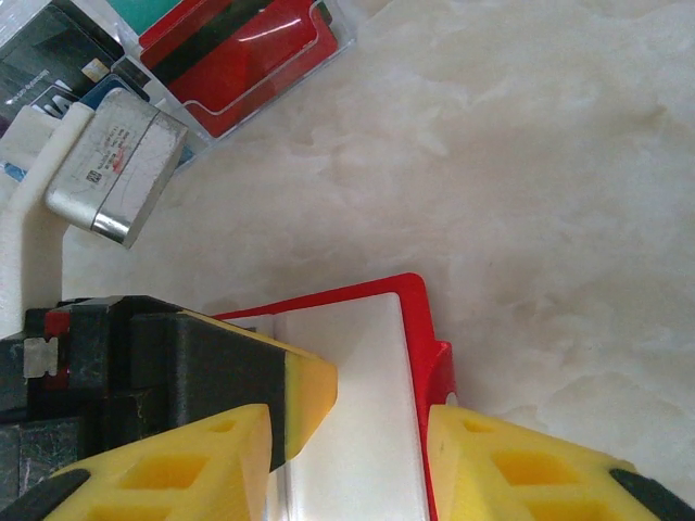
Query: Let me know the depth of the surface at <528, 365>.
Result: 16.8 cm
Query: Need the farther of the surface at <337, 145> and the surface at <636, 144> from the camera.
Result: the surface at <337, 145>
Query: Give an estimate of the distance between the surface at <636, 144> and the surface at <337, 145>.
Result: 13.1 cm
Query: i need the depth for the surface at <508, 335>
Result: 17.2 cm
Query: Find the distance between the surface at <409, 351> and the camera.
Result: 17.3 cm
